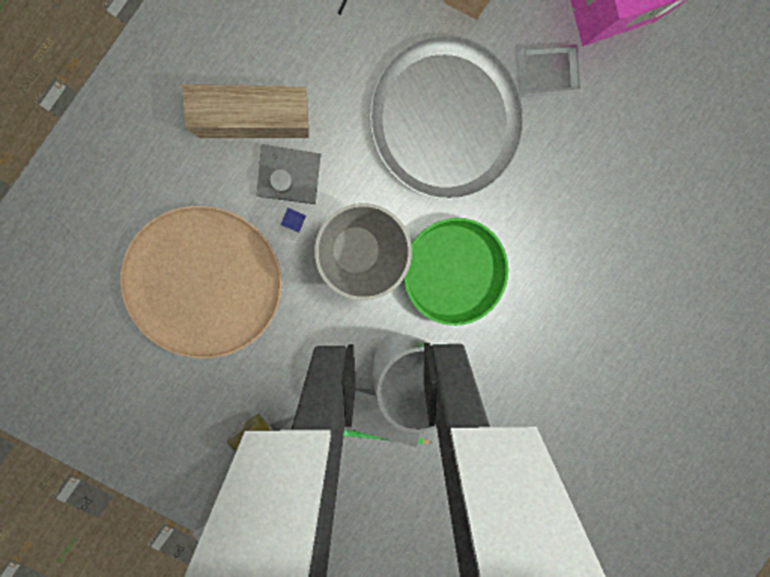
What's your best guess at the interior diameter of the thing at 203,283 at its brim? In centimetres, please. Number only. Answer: 16.4
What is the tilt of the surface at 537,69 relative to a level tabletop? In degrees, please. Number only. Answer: 0
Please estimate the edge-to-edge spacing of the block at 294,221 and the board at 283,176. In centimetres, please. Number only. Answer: 0.8
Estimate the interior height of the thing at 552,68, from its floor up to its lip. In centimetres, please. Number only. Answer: 1.3
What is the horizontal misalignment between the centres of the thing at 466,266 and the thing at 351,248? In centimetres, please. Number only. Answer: 11.7
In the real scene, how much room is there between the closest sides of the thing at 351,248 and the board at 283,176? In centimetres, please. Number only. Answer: 3.5
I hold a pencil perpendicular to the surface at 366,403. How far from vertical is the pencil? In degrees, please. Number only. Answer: 19
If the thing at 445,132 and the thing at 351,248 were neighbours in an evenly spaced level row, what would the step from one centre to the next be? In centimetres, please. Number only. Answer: 18.4
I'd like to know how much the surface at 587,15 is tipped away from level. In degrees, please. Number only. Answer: 90
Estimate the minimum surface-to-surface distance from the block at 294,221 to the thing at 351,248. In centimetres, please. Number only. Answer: 3.1
